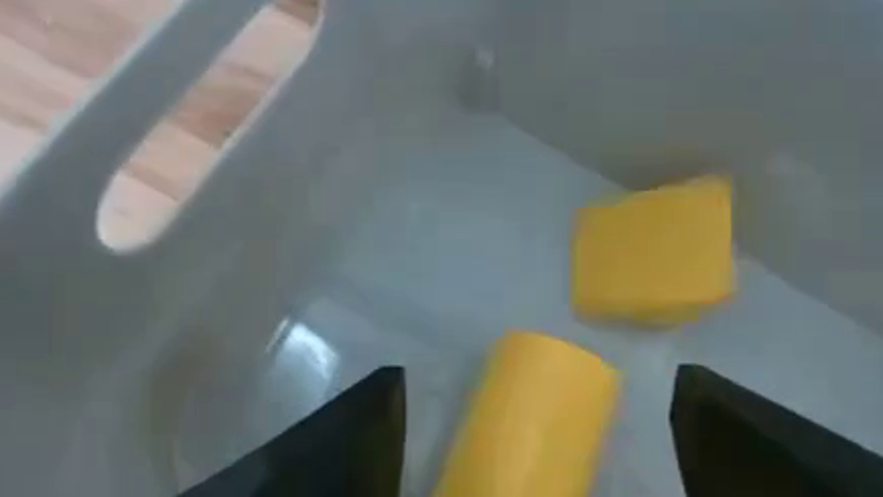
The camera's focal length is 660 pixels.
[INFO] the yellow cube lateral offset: 0.031 m to the right
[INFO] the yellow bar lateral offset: 0.005 m to the left
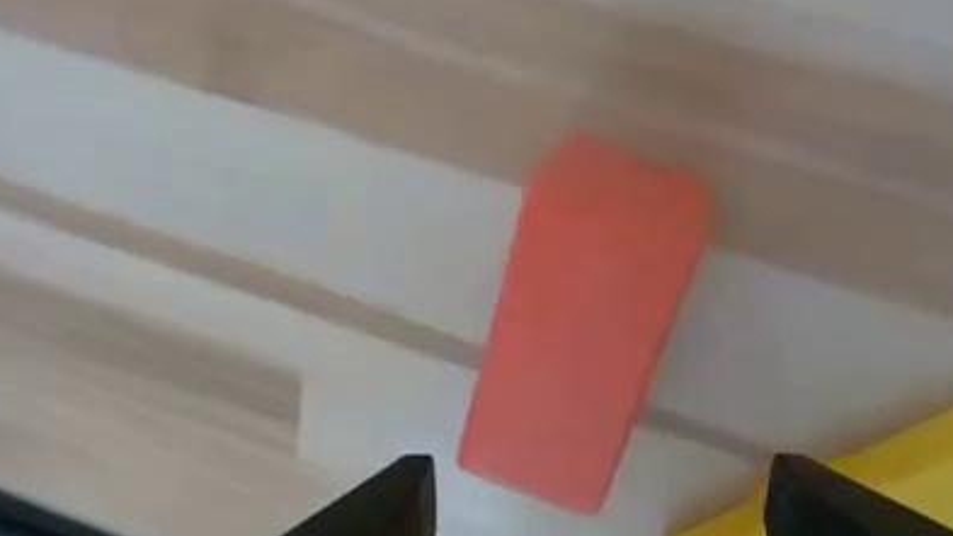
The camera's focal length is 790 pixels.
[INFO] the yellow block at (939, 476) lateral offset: 0.071 m to the right
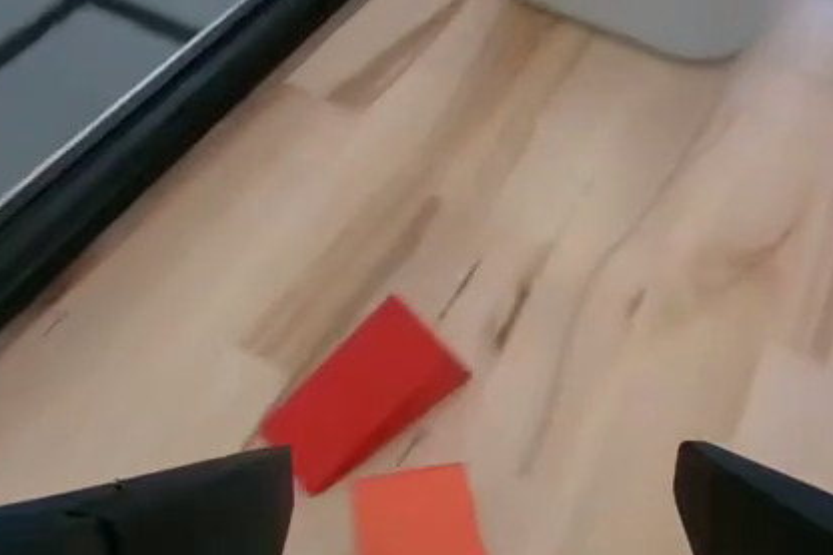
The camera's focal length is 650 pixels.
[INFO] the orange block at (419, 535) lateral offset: 0.012 m to the left
